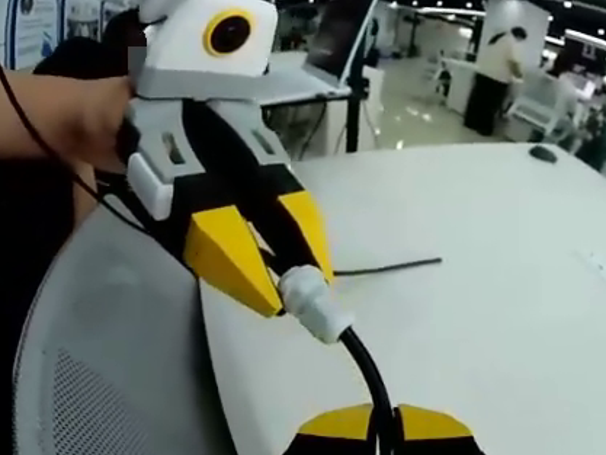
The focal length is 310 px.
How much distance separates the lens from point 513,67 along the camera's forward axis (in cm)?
246.6

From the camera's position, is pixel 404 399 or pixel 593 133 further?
pixel 593 133

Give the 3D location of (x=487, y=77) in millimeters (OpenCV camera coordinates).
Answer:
(1997, -1818, 2787)

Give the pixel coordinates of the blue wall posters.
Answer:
(42, 10)

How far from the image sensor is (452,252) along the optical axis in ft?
1.32

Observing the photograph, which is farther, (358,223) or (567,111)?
(567,111)

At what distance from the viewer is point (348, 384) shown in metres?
0.26

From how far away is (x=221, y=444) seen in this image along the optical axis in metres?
0.23

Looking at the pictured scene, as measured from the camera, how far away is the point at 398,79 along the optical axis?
4.59 metres

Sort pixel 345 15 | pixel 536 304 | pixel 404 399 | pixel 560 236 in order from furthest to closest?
1. pixel 345 15
2. pixel 560 236
3. pixel 536 304
4. pixel 404 399

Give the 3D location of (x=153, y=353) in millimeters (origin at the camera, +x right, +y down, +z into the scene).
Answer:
(-155, 117, 262)

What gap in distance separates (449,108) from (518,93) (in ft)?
4.79

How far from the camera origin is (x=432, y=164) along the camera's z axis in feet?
2.08

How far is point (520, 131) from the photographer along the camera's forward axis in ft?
8.28

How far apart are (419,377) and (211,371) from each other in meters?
0.22

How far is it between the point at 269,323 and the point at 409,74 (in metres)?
5.26

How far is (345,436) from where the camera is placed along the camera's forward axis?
7.2 centimetres

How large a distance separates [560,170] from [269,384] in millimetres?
929
